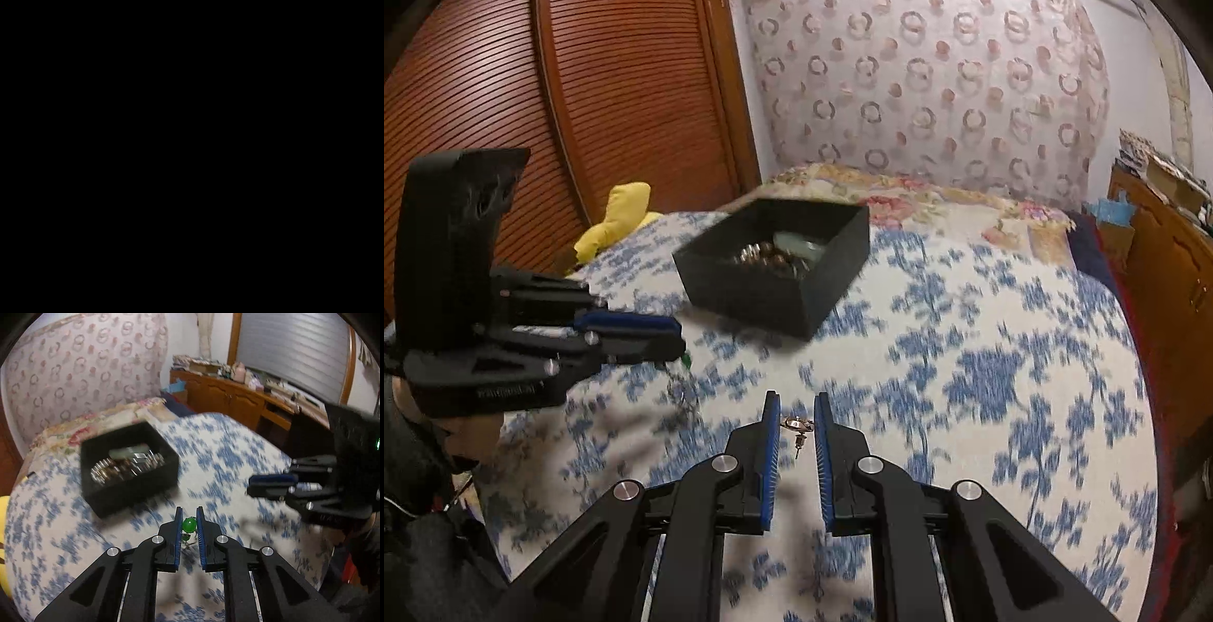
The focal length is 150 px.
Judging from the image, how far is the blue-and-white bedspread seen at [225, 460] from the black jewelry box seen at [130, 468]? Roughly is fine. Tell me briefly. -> 18 cm
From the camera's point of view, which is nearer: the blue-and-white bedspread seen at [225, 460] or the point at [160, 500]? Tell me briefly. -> That would be the point at [160, 500].
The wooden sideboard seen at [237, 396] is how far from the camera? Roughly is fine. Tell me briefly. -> It's about 123 cm away.
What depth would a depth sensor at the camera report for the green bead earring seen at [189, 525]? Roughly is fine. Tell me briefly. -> It's about 11 cm away.
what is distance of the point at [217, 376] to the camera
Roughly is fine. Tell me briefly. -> It's roughly 142 cm from the lens.
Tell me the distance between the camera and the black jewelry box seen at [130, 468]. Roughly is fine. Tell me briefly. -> Close to 21 cm.
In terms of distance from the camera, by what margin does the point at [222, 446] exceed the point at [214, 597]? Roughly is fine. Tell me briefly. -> By about 19 cm.
